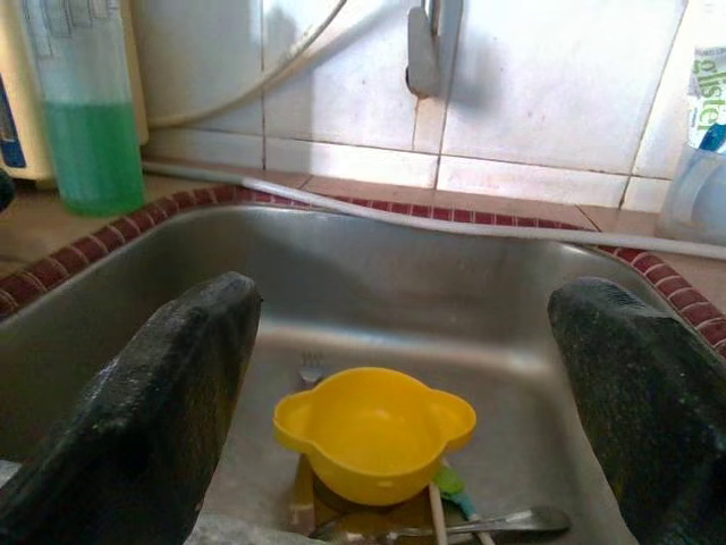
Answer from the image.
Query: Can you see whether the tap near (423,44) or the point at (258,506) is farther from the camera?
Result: tap near (423,44)
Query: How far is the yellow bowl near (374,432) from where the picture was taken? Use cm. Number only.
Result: 35.0
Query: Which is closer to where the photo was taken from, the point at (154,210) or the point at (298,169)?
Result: point at (154,210)
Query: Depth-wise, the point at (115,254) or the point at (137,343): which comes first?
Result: point at (137,343)
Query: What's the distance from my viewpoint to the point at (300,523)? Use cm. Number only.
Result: 30.4
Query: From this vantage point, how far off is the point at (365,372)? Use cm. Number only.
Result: 36.2
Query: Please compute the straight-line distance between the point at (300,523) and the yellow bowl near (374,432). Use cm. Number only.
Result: 8.3
